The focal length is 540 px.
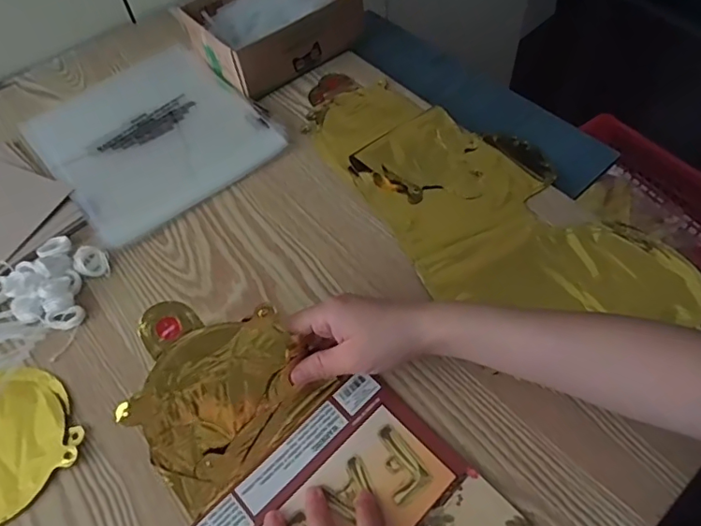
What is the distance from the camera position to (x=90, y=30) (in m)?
0.723

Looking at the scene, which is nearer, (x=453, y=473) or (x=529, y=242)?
(x=453, y=473)

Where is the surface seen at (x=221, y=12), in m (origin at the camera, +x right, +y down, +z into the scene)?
(-0.158, -0.307, 0.652)

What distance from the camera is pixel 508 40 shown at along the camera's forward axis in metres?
1.388

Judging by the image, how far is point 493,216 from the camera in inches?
19.88

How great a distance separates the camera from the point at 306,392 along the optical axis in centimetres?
41.8

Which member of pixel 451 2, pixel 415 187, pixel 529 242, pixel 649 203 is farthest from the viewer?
pixel 451 2

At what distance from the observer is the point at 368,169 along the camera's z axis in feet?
1.804

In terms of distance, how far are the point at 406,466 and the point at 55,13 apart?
0.695m

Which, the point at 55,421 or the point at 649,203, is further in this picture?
the point at 649,203

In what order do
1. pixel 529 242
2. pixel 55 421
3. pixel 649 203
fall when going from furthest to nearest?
pixel 649 203
pixel 529 242
pixel 55 421

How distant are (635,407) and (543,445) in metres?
0.075

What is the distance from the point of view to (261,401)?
0.399 metres

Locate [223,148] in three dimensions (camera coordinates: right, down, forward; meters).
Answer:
(-0.137, -0.124, 0.580)

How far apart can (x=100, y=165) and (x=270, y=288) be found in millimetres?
245

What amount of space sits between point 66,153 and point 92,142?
0.028 meters

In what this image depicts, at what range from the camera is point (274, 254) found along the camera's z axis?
51.0 centimetres

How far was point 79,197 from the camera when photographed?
549 millimetres

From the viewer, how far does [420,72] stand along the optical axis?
0.641 metres

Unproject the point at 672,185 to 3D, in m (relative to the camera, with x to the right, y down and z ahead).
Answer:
(0.573, -0.138, 0.943)

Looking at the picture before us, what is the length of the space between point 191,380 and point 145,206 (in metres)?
0.241

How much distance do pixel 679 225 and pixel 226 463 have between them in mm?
914

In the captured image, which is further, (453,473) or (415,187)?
(415,187)
